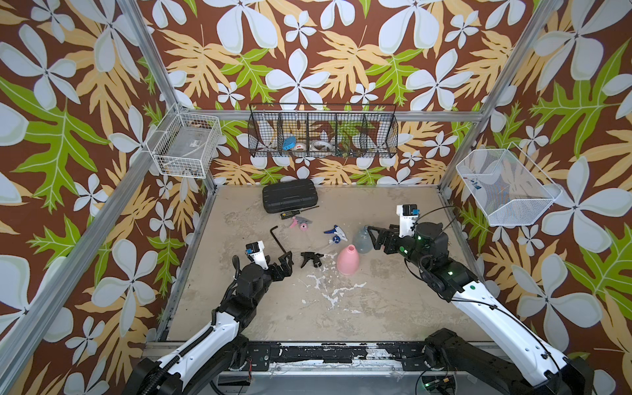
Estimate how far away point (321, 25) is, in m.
0.738
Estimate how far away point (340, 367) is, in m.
0.746
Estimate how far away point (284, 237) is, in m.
1.044
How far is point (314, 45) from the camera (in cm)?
77.5
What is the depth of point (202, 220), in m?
1.151
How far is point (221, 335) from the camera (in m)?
0.545
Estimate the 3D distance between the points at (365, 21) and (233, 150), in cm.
71.1
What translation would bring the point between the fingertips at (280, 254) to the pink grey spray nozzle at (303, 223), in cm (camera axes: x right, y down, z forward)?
7.1, -9.9, 22.5
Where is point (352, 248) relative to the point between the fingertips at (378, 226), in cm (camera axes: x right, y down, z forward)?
-6.8, 8.1, 9.4
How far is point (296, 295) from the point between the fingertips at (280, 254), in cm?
18.1
